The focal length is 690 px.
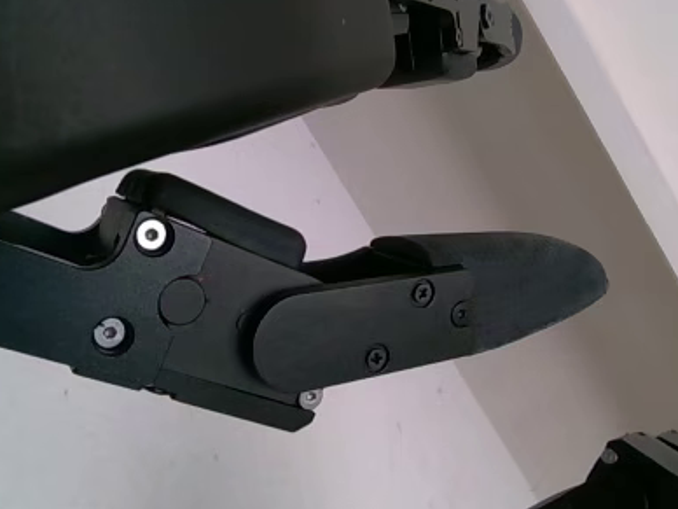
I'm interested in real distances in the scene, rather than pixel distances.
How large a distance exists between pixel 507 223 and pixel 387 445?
0.912ft

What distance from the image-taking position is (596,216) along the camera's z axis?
0.65 meters

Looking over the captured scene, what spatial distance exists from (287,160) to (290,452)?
0.29m

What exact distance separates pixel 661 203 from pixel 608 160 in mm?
65

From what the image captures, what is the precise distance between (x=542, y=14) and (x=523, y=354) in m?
0.33

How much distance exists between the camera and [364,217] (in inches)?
26.95

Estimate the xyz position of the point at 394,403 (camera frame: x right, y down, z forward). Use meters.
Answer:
(0.042, 0.113, 0.526)

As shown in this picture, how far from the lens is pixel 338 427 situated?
17.28 inches

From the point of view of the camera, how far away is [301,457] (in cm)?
39.3

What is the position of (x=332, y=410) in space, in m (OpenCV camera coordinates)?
(-0.004, 0.099, 0.443)

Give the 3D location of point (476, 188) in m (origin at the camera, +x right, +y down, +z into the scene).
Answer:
(0.132, -0.064, 0.659)

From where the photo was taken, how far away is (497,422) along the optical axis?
28.38 inches

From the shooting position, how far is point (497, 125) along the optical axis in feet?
2.10

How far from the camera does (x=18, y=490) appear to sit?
0.25 metres

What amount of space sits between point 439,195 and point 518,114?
10.5cm

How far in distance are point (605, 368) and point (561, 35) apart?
13.13 inches

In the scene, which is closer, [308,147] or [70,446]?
[70,446]

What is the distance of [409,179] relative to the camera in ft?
2.18

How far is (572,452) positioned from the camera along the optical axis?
0.73m
